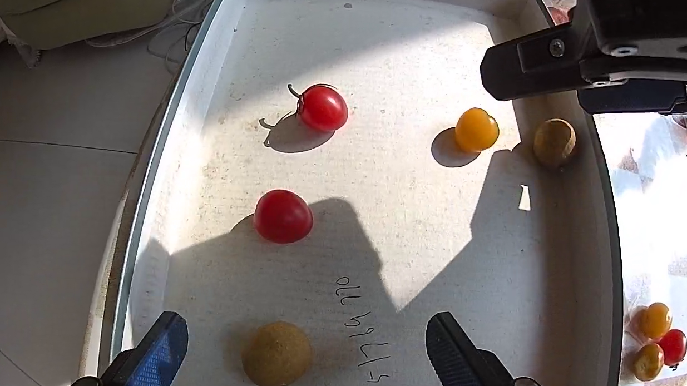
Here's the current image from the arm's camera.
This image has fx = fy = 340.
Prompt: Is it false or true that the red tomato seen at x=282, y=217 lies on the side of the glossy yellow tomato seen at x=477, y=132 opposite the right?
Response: true

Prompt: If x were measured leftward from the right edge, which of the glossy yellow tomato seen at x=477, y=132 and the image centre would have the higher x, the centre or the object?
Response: the centre

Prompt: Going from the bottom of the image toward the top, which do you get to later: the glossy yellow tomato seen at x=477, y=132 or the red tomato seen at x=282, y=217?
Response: the glossy yellow tomato

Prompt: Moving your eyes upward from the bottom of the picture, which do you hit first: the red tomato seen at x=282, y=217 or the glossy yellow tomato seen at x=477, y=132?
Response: the red tomato

